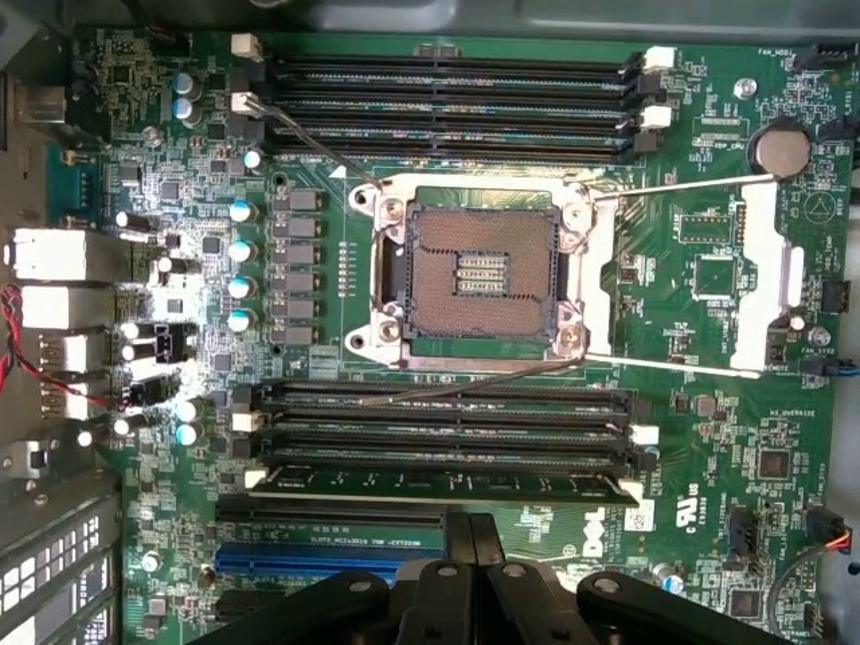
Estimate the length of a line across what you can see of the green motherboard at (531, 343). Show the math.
Actual span: about 25.6 cm
Opposite edges: (192, 337), (837, 350)
Span in pixels = sqrt((837 - 192)^2 + (350 - 337)^2) = 645 px
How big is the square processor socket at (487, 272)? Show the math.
Actual span: about 5.8 cm
Opposite edges: (407, 271), (556, 274)
Span in pixels = sqrt((556 - 407)^2 + (274 - 271)^2) = 149 px
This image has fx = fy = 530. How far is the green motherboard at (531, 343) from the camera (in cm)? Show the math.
Depth = focal length * actual span / span in pixels = 530 * 25.6 / 645 = 21.0 cm
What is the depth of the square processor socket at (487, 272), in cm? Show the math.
Depth = focal length * actual span / span in pixels = 530 * 5.8 / 149 = 20.6 cm
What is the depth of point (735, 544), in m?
0.210
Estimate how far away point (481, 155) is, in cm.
20.3
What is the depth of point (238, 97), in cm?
18.6
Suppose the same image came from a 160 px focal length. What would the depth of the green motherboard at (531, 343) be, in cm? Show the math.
Depth = focal length * actual span / span in pixels = 160 * 25.6 / 645 = 6.4 cm
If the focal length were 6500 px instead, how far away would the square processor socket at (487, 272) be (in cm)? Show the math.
Depth = focal length * actual span / span in pixels = 6500 * 5.8 / 149 = 253.0 cm
